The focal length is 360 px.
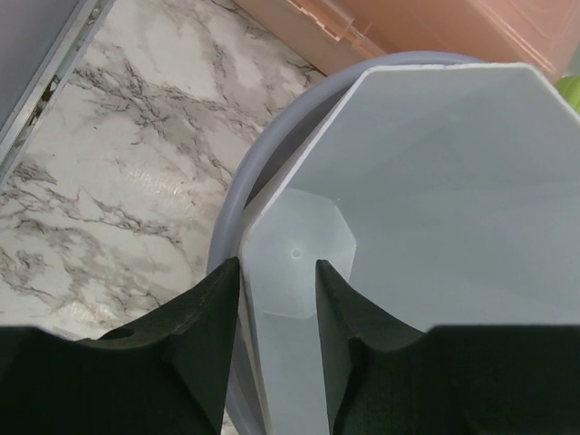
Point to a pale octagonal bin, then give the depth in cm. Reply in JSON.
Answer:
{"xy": [435, 198], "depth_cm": 28.5}

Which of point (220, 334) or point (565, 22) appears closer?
point (220, 334)

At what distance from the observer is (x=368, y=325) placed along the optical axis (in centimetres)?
7.9

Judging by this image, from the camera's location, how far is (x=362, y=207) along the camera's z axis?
1.219ft

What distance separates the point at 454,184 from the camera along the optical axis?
0.857 feet

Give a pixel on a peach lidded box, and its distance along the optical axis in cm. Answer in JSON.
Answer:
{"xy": [435, 28], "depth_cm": 30.7}

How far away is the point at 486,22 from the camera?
11.30 inches

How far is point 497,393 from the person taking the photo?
0.098ft

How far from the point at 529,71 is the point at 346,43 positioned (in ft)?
0.770

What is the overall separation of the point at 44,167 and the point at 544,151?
0.441m

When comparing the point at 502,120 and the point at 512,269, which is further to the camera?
the point at 512,269

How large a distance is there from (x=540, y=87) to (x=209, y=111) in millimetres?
341

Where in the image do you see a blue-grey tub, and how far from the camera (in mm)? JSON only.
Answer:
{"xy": [227, 218], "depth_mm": 151}

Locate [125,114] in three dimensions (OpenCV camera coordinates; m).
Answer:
(-0.188, -0.120, 0.395)

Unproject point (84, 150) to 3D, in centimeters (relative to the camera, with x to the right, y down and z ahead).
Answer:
(-22.7, -7.7, 38.3)

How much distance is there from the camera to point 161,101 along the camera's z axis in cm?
40.6

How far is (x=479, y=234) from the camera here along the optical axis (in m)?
0.263

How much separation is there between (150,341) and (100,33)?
1.449 feet

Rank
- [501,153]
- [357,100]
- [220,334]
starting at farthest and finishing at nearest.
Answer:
[501,153] → [357,100] → [220,334]

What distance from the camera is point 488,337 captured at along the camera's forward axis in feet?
0.108
